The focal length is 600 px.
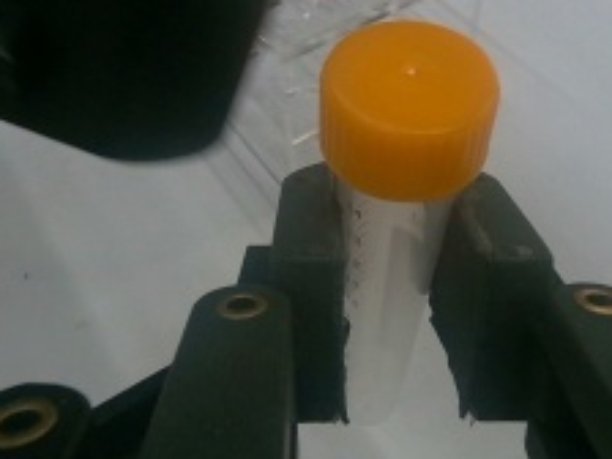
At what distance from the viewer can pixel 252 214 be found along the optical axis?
22.5cm

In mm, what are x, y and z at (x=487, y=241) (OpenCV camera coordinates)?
(24, 2, 78)

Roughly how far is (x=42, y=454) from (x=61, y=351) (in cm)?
15.4

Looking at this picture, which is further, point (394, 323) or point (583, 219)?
point (583, 219)

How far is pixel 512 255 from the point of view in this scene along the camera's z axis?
0.075 meters

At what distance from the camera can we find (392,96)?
69 millimetres

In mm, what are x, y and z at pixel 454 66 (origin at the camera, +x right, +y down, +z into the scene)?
(18, -20, 71)

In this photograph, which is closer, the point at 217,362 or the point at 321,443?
the point at 217,362

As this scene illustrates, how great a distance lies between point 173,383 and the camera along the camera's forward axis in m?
0.062

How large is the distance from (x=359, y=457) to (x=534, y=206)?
0.112 meters

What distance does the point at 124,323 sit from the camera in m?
0.203

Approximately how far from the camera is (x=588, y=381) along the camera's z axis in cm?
6.2

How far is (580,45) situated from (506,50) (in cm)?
3.5

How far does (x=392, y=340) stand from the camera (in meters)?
0.102

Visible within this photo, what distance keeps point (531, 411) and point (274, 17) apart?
139 mm

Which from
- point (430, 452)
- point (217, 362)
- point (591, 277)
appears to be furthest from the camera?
point (591, 277)

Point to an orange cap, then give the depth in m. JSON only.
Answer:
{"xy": [408, 102], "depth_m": 0.068}

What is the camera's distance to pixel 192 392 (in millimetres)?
61
